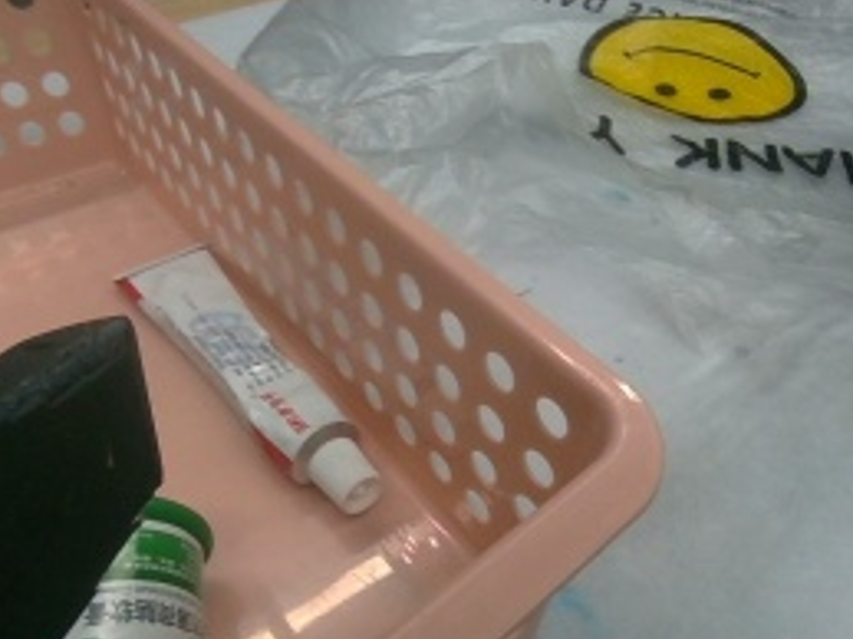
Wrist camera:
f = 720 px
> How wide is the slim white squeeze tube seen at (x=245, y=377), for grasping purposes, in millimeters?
21
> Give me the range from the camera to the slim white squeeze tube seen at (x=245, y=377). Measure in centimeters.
21
